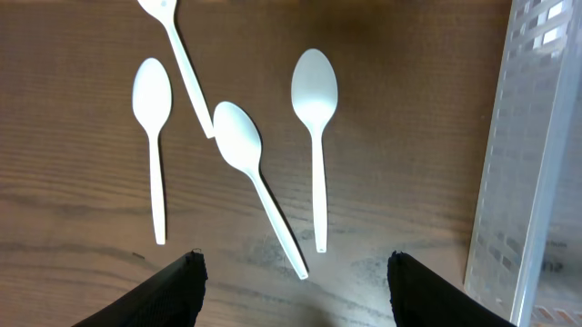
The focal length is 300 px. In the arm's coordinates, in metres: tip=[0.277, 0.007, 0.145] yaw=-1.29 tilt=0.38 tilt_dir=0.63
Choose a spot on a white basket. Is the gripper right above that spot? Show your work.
White basket: pixel (524, 272)
Where the gripper would land: (317, 185)
Offset right in the image ≈ 0.114 m
Offset up in the image ≈ -0.028 m
Image right, in the arm's axes = (cos(yaw), sin(yaw)) = (cos(-1.29), sin(-1.29)) = (0.277, -0.961)
Image up, in the arm's axes = (-sin(yaw), cos(yaw)) = (0.961, 0.277)
Move = offset right · image right + offset up · image up = 0.114 · (0.277, -0.961) + (-0.028) · (0.961, 0.277) = (0.005, -0.117) m
Goal = tip + move = (0.277, 0.007) + (0.005, -0.117) = (0.282, -0.110) m
Distance to move = √(0.005² + (-0.117)²) = 0.117 m
Lined up (within 0.02 m)? 0.117 ≥ 0.02, so no
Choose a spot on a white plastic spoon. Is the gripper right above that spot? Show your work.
White plastic spoon: pixel (152, 89)
Where the gripper would land: (317, 185)
Offset right in the image ≈ -0.146 m
Offset up in the image ≈ 0.082 m
Image right, in the arm's axes = (cos(yaw), sin(yaw)) = (cos(-1.29), sin(-1.29)) = (0.277, -0.961)
Image up, in the arm's axes = (-sin(yaw), cos(yaw)) = (0.961, 0.277)
Move = offset right · image right + offset up · image up = -0.146 · (0.277, -0.961) + 0.082 · (0.961, 0.277) = (0.038, 0.163) m
Goal = tip + move = (0.277, 0.007) + (0.038, 0.163) = (0.315, 0.170) m
Distance to move = √(0.038² + 0.163²) = 0.167 m
Lined up (within 0.02 m)? 0.167 ≥ 0.02, so no
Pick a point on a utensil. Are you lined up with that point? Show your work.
Utensil: pixel (314, 83)
Where the gripper would land: (317, 185)
Offset right in the image ≈ -0.004 m
Offset up in the image ≈ 0.084 m
Image right, in the arm's axes = (cos(yaw), sin(yaw)) = (cos(-1.29), sin(-1.29)) = (0.277, -0.961)
Image up, in the arm's axes = (-sin(yaw), cos(yaw)) = (0.961, 0.277)
Move = offset right · image right + offset up · image up = -0.004 · (0.277, -0.961) + 0.084 · (0.961, 0.277) = (0.080, 0.027) m
Goal = tip + move = (0.277, 0.007) + (0.080, 0.027) = (0.357, 0.034) m
Distance to move = √(0.080² + 0.027²) = 0.084 m
Lined up (within 0.02 m)? 0.084 ≥ 0.02, so no
